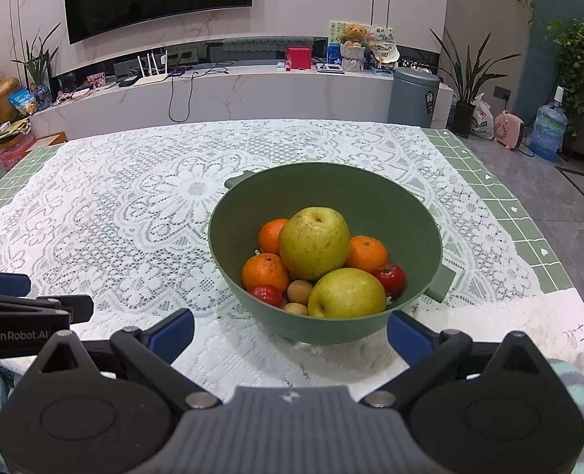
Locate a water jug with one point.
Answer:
(548,129)

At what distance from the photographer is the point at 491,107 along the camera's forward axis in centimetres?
177.9

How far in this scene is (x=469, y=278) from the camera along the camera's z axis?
1.014 ft

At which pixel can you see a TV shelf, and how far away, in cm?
(256, 85), 150.6 cm

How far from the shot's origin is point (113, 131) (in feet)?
5.223

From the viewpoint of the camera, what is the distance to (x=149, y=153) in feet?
1.747

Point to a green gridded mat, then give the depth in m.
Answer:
(511, 211), 0.413 m

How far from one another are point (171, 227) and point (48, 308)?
250 mm

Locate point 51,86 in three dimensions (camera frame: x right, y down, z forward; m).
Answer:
(-1.763, -1.111, 1.499)

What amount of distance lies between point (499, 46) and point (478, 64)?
38.4 centimetres

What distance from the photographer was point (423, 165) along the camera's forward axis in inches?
19.79

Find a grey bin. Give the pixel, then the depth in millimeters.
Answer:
(412,95), 1329 millimeters

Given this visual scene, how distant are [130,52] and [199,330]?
2.015 metres

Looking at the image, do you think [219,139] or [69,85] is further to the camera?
[69,85]

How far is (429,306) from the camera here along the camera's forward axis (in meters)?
0.284

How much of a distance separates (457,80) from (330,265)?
1.961 metres

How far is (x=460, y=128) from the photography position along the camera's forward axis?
1702 millimetres

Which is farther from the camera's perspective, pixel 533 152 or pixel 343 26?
pixel 533 152

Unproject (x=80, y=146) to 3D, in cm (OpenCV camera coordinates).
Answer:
(-51.9, -22.2, 59.0)

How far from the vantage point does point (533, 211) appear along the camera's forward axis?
114.7 cm

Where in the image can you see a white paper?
[576,332]

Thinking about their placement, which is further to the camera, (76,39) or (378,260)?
(76,39)

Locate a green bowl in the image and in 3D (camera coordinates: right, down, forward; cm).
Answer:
(410, 219), at (11.7, -1.8, 28.6)
